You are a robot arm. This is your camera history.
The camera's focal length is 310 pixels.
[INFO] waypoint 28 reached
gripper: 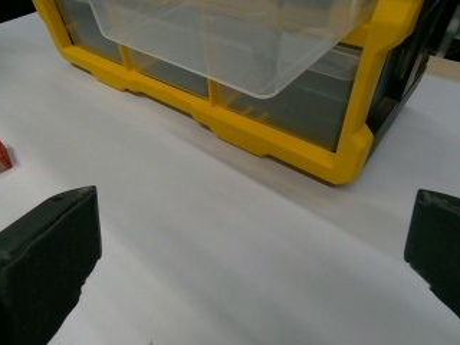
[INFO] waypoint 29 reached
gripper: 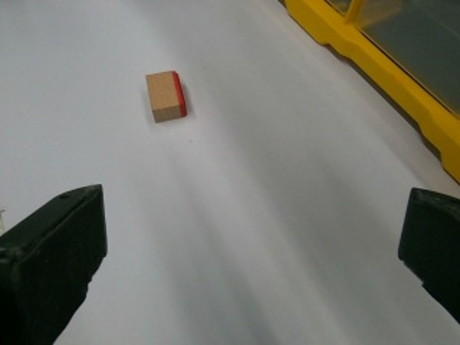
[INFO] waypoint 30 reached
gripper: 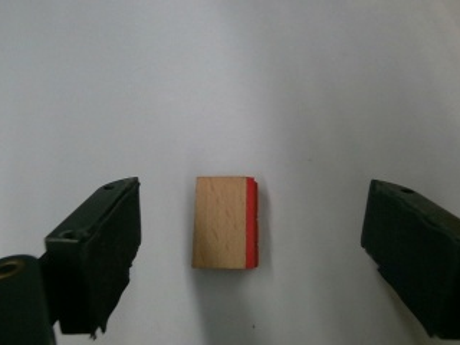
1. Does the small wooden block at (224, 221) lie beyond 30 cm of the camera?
no
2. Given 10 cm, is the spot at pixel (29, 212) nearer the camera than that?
no
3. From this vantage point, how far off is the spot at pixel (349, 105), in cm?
14.8 cm
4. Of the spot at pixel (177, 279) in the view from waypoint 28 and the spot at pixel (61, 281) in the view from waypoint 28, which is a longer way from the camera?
the spot at pixel (177, 279) in the view from waypoint 28
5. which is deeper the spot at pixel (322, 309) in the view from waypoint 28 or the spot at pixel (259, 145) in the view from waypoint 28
the spot at pixel (259, 145) in the view from waypoint 28
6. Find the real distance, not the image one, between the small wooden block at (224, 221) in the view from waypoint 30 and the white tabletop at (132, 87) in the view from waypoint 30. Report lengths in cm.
8.6 cm
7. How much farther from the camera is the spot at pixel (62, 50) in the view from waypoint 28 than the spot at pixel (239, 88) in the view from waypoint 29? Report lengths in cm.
13.5 cm
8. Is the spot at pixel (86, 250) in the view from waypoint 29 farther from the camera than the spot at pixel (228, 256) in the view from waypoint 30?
no
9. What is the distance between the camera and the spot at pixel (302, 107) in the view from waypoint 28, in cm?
22.8 cm
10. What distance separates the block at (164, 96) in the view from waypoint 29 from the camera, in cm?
22.6 cm
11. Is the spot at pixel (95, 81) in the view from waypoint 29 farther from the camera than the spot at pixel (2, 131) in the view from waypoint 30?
yes
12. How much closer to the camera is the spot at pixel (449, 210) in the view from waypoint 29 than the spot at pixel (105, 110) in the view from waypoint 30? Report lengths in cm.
7.7 cm
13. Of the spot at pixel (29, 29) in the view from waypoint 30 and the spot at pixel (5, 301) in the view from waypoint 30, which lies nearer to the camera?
the spot at pixel (5, 301) in the view from waypoint 30
